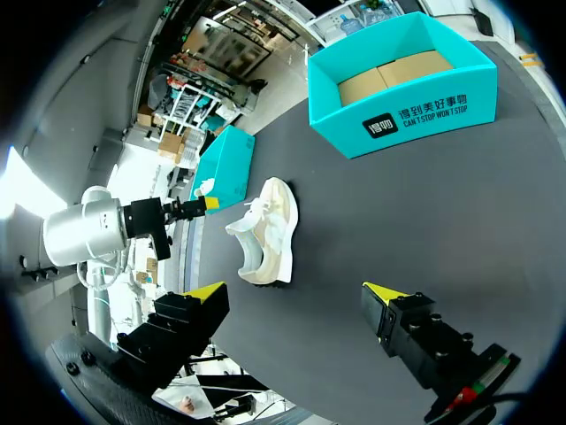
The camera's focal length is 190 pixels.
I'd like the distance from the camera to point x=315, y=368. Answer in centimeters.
33cm.
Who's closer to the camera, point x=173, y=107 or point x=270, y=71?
Point x=173, y=107.
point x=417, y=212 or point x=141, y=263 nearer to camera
Point x=417, y=212.
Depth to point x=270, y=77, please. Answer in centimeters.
291cm.
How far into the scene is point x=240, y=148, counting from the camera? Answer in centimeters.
70cm.
